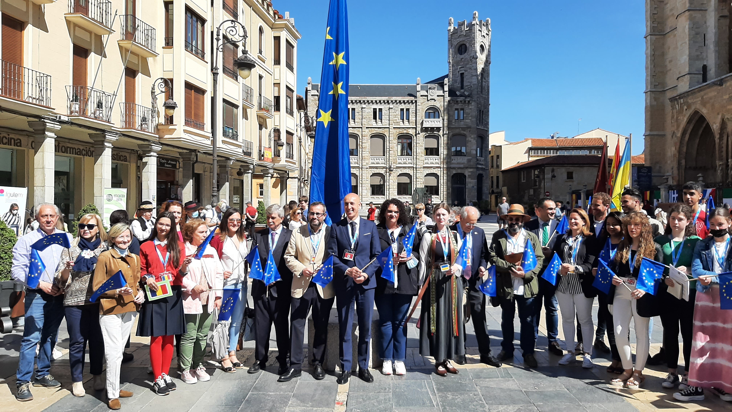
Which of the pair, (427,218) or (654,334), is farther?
(427,218)

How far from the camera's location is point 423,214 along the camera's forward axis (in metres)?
10.4

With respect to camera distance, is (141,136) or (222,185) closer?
(141,136)

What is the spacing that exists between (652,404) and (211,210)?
1059 centimetres

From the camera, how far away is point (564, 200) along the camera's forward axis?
175 ft

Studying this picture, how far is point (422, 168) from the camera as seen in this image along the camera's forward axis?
62.0 meters

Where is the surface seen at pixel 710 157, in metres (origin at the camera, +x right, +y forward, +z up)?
(24.08, 34.19, 3.42)

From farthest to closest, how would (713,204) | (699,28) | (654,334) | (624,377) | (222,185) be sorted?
(699,28), (222,185), (713,204), (654,334), (624,377)

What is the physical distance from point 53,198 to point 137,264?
44.7ft

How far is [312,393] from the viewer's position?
510cm

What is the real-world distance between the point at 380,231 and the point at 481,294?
61.4 inches

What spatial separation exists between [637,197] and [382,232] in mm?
3338

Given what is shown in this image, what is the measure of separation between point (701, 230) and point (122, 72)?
18290mm

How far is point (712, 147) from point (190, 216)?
37.8 meters

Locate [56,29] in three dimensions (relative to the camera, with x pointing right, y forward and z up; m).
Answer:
(-9.43, 14.89, 5.37)

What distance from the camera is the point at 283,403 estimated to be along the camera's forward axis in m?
4.81

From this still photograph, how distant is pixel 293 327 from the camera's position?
5.55 meters

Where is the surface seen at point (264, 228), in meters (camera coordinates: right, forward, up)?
(-1.29, 6.25, -0.29)

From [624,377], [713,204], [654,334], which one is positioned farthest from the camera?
[713,204]

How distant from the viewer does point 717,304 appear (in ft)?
15.7

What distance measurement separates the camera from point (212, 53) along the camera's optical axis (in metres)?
17.2

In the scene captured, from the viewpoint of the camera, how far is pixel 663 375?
559 cm

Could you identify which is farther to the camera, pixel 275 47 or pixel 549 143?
pixel 549 143
